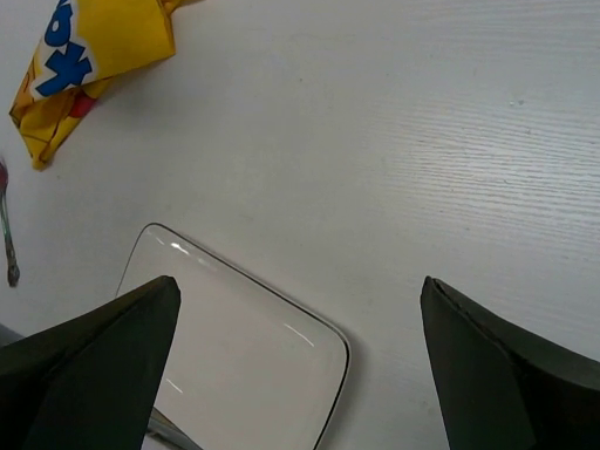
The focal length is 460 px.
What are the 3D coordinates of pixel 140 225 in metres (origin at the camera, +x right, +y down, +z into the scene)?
(-0.173, 0.001, 0.504)

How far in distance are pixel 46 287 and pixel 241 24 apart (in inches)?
15.70

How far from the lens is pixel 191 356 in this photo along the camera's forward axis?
449 millimetres

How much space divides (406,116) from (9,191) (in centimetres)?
55.9

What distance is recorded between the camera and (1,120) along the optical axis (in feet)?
2.204

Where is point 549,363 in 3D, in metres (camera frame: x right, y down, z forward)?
(0.043, 0.024, 0.076)

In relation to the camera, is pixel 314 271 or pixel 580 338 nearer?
pixel 580 338

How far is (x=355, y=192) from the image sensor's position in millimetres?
379

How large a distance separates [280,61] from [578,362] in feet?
1.308

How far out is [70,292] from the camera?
0.554 metres

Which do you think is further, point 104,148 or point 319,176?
point 104,148

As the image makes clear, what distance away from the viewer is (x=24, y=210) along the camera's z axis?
2.034 ft

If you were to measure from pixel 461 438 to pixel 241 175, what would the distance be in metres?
0.360

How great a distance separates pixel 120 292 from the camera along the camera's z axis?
1.606ft

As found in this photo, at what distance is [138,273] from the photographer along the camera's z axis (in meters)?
0.473

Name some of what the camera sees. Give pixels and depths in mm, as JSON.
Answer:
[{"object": "fork", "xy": [1, 211], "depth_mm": 646}]

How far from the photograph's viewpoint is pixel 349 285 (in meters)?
0.373

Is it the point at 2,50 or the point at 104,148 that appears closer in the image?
the point at 104,148
